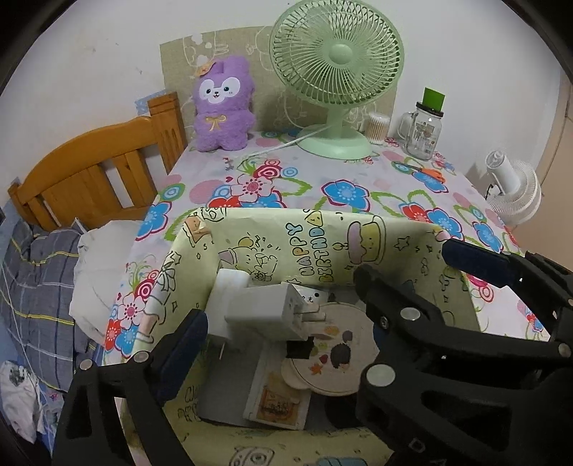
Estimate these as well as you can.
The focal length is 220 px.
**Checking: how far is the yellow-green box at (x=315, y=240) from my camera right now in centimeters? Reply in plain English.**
15.8 centimetres from the camera.

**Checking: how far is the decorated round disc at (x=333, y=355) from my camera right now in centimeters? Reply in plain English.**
13.9 centimetres from the camera.

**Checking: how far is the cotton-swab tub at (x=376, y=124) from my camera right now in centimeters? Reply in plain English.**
43.8 centimetres from the camera.

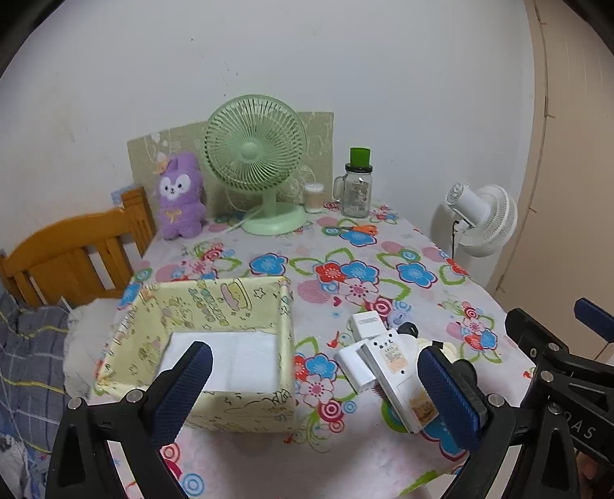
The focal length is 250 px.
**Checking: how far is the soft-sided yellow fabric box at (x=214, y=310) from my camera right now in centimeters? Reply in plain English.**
30.1 centimetres from the camera.

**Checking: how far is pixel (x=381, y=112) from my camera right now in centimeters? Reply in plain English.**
65.5 centimetres from the camera.

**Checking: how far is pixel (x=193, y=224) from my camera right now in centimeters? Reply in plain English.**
58.9 centimetres from the camera.

